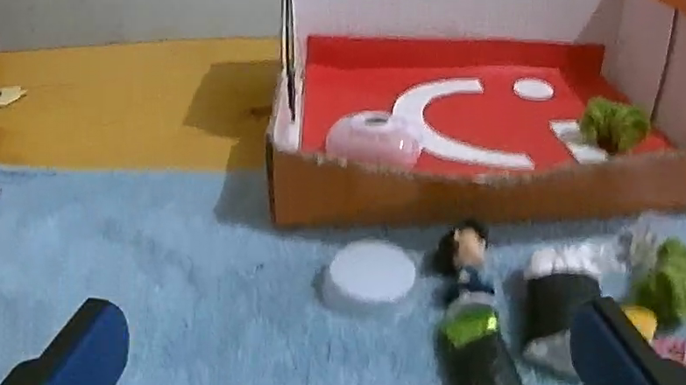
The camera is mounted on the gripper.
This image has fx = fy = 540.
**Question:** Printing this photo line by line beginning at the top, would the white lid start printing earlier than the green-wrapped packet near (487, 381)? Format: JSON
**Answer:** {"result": "yes"}

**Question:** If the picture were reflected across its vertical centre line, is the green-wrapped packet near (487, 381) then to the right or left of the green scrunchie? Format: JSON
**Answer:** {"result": "right"}

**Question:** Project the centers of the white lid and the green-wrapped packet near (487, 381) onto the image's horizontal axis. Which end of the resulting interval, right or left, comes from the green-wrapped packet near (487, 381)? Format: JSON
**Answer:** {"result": "right"}

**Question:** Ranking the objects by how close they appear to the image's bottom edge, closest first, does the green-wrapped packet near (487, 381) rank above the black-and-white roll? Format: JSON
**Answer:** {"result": "yes"}

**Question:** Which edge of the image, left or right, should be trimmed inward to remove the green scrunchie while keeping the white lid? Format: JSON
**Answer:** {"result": "right"}

